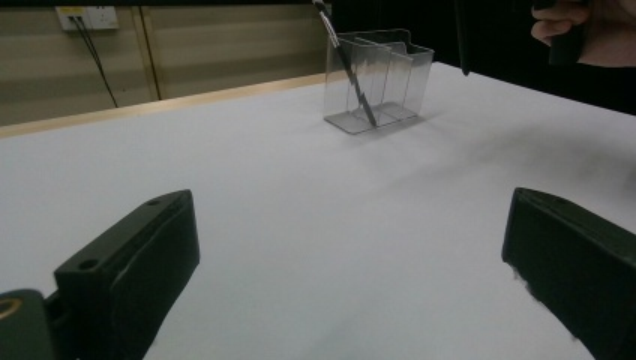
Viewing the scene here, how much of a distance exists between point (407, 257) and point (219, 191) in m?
0.16

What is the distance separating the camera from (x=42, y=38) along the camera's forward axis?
1084 millimetres

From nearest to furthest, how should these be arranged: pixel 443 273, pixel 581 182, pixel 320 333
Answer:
1. pixel 320 333
2. pixel 443 273
3. pixel 581 182

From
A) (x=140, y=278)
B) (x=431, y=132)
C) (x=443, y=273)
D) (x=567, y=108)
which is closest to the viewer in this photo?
(x=140, y=278)

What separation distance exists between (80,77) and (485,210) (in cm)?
143.7

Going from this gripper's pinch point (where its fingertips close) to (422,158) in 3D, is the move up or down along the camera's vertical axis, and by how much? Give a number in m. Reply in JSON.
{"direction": "up", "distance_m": 0.031}

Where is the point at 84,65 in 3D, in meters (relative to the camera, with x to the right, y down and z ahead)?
(-0.861, -0.425, 1.188)

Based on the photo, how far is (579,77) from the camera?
2.468ft

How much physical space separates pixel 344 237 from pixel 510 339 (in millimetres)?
116

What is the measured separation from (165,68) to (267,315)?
1.45 m

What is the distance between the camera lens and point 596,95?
29.01 inches

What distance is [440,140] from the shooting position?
0.39 meters

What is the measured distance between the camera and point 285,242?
0.761 ft

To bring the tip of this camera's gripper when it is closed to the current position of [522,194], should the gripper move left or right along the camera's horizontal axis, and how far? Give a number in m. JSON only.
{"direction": "right", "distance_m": 0.044}

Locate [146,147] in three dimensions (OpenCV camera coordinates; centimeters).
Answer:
(-17.4, -3.3, 32.7)

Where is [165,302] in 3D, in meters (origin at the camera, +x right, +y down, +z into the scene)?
(-0.034, 0.027, 0.072)

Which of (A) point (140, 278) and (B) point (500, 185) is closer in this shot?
(A) point (140, 278)

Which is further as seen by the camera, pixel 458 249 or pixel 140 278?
pixel 458 249

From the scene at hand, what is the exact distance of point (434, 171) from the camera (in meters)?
0.32

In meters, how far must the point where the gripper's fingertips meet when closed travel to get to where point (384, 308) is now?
0.11

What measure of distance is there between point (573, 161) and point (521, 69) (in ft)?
1.99

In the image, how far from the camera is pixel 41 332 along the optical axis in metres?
0.04

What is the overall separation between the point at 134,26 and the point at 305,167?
4.232 feet

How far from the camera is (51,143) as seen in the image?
323 millimetres

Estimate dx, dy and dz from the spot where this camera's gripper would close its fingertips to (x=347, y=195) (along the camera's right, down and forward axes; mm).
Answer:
(15, 6, 168)

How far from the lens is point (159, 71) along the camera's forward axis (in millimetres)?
1368

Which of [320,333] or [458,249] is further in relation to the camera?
[458,249]
